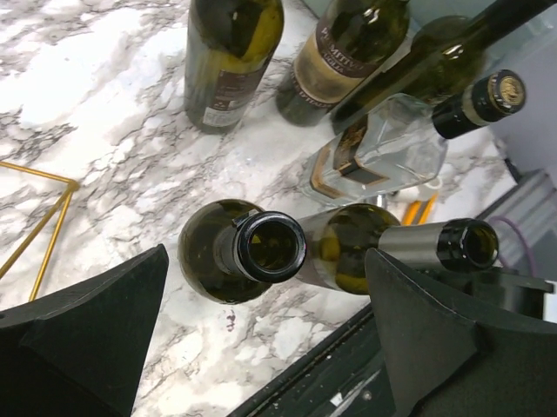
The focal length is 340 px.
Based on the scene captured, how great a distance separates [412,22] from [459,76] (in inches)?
5.50

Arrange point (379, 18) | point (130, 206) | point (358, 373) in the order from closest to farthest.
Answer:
1. point (379, 18)
2. point (130, 206)
3. point (358, 373)

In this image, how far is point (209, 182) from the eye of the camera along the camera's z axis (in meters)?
0.424

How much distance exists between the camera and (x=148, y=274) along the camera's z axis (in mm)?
128

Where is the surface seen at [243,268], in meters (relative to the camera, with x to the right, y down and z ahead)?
(-0.015, 0.022, 0.134)

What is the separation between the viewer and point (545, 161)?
589mm

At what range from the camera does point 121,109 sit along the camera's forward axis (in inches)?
15.85

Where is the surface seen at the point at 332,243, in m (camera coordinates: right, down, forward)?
(0.039, 0.023, 0.259)

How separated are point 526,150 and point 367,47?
0.476 meters

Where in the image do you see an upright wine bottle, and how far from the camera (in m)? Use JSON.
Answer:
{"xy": [209, 261], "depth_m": 0.209}

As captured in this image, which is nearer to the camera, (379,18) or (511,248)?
(379,18)

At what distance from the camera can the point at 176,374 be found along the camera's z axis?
0.387 metres

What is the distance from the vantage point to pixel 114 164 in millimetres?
393

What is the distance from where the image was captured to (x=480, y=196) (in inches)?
21.88

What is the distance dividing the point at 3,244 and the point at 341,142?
0.369m

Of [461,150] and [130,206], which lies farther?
[461,150]

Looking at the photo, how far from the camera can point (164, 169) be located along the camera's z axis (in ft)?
1.344

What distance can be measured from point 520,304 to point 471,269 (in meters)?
0.264
